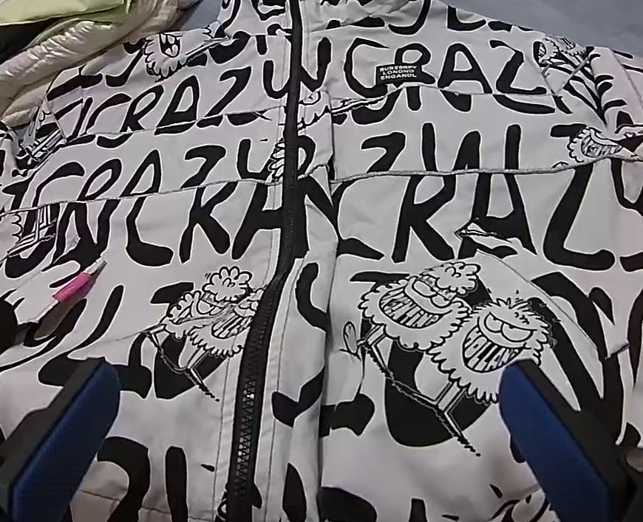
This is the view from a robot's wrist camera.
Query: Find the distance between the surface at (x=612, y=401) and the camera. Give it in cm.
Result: ~17.3cm
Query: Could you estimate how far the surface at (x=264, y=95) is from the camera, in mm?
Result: ~441mm
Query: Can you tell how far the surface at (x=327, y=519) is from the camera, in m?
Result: ~0.175m
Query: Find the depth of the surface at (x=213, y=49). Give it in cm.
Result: ~48.4cm
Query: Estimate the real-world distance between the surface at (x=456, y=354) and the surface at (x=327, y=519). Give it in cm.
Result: ~9.6cm
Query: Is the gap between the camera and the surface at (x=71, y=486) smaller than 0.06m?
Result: Nope
